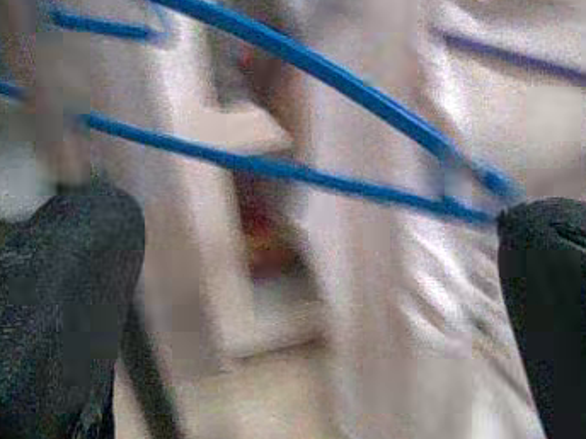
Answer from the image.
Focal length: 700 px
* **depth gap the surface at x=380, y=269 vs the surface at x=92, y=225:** 41.1 cm.
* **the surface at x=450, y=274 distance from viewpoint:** 44.1 cm.
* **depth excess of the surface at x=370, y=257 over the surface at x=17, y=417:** 44.5 cm.
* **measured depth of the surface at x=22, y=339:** 6.5 cm.
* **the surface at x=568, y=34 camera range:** 35.6 cm.
